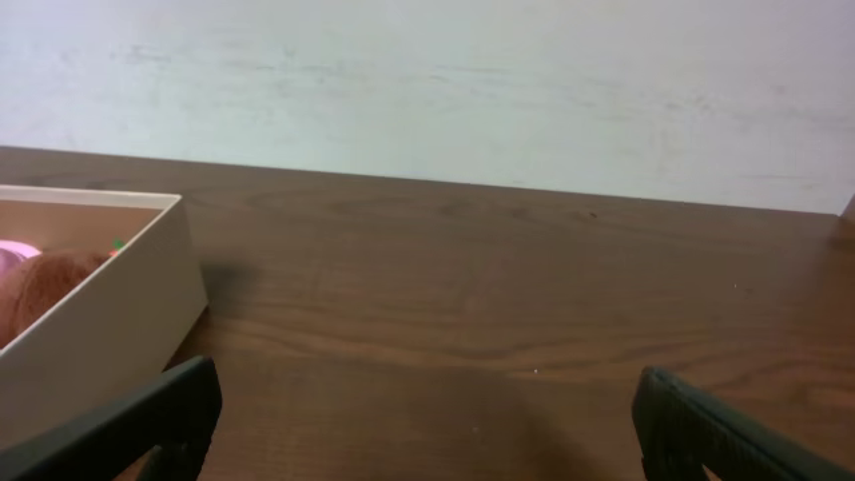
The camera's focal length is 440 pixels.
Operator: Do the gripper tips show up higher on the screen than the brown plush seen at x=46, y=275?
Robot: No
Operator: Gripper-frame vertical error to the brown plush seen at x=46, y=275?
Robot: 2.0 inches down
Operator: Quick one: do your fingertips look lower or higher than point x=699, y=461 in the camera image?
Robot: Higher
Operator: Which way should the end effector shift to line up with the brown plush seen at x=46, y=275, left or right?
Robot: Left
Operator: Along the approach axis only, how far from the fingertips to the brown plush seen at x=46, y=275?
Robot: Roughly 5.5 inches
